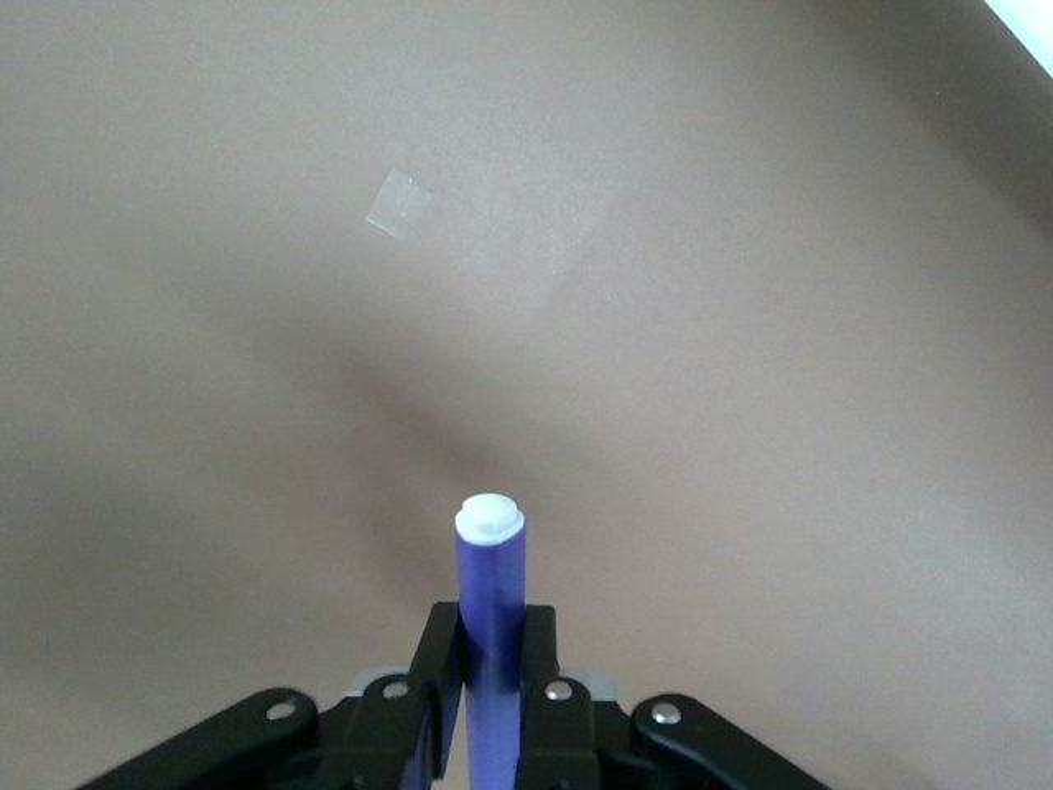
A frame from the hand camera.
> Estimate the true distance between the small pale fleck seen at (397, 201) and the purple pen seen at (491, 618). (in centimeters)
25.4 cm
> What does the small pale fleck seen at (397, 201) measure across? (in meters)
0.025 m
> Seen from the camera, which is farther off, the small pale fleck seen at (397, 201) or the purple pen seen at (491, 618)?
The small pale fleck
